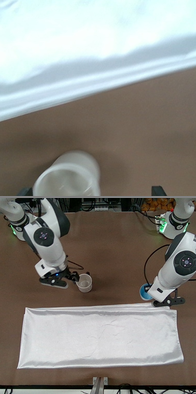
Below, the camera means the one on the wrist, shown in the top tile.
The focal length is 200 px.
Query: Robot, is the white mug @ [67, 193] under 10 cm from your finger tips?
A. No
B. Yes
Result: A.
